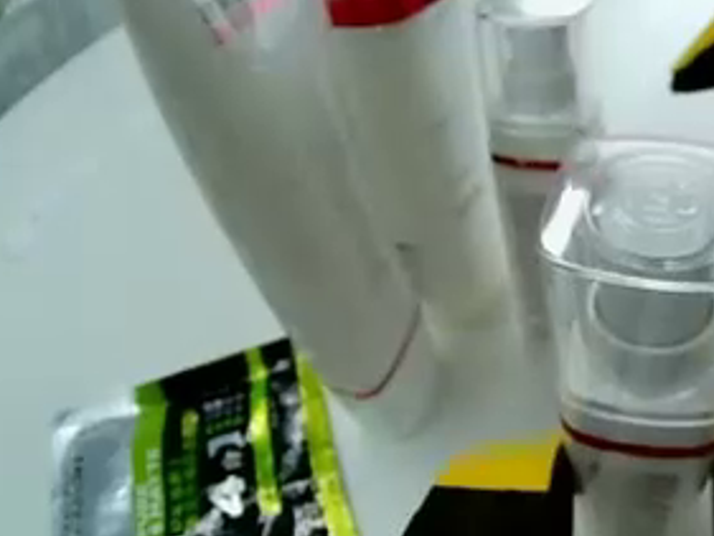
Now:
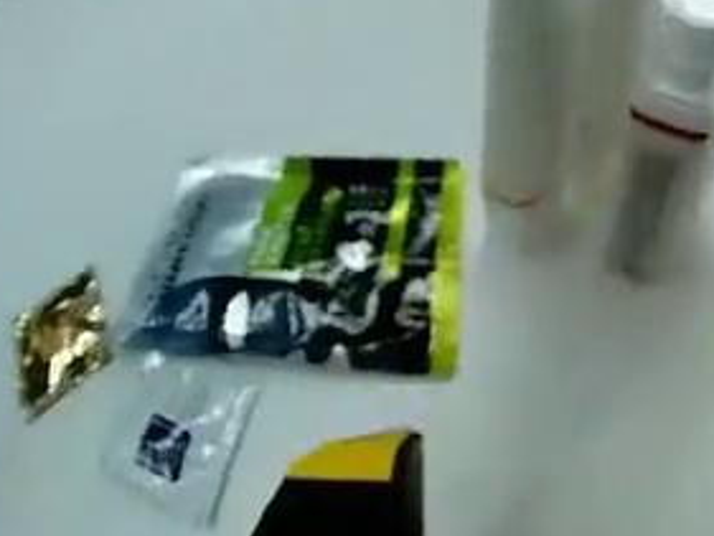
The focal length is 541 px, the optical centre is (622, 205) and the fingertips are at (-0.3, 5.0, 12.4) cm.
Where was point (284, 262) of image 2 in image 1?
[167, 526]
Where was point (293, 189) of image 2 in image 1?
[152, 426]
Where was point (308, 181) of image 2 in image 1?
[164, 411]
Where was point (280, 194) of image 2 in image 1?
[142, 436]
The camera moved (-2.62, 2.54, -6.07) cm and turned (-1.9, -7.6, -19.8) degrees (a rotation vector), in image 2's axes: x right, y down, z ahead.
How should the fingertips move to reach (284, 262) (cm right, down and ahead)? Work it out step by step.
Match in image 1: (167, 526)
Lens distortion: too large to triangulate
Depth ≈ 19.5 cm
Right of the camera ≈ -14.3 cm
Down from the camera ≈ 2.4 cm
Offset = (right, down, depth) − fingertips = (-14.3, 2.4, 19.5) − (-0.3, 5.0, 12.4) = (-14.0, -2.6, 7.1) cm
Between the fingers? no
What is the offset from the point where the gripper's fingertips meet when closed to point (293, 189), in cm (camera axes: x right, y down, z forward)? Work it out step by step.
Match in image 1: (152, 426)
Lens distortion: too large to triangulate
Depth ≈ 22.4 cm
Right of the camera ≈ -15.8 cm
Down from the camera ≈ -0.8 cm
Offset = (right, down, depth) − fingertips = (-15.8, -0.8, 22.4) − (-0.3, 5.0, 12.4) = (-15.5, -5.8, 10.0) cm
Between the fingers? no
